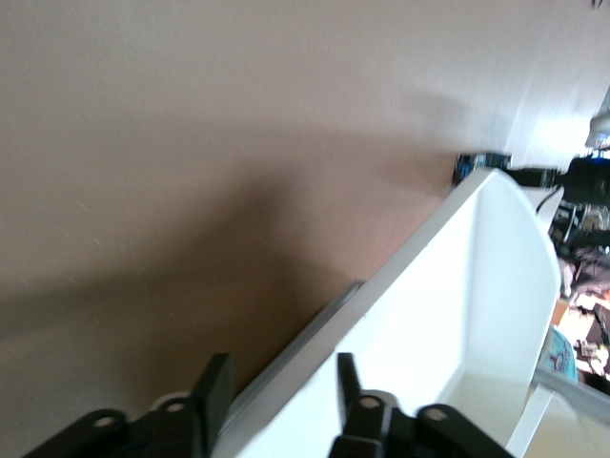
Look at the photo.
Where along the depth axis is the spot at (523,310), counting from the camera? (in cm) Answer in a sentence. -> The camera is separated from the spot at (523,310) by 29.8 cm.
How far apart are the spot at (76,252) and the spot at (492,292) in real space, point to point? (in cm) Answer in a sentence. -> The spot at (492,292) lies at a distance from the spot at (76,252) of about 30.4 cm.
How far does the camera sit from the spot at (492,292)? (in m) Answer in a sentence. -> The camera is separated from the spot at (492,292) by 0.305 m.
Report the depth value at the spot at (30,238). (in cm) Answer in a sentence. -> The spot at (30,238) has a depth from the camera of 19.5 cm.
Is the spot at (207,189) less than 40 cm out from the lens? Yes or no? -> Yes
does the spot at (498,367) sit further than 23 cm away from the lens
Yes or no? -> Yes
